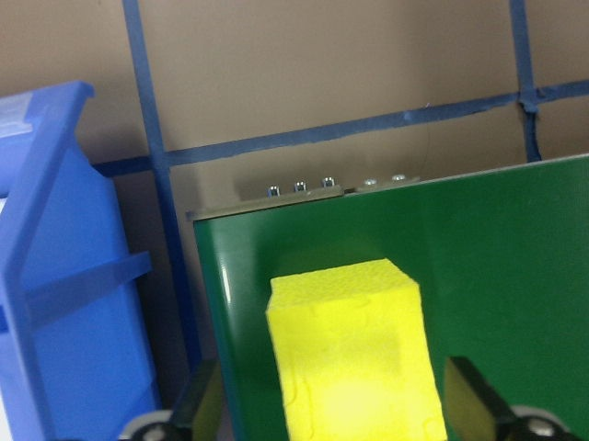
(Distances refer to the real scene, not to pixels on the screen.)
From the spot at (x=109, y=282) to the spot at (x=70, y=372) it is 0.056 m.
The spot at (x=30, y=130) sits 0.221 m from the camera.
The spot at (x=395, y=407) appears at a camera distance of 0.176 m.
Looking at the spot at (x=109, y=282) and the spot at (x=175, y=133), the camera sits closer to the spot at (x=109, y=282).
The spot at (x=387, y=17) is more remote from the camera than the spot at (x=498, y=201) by 0.058 m.
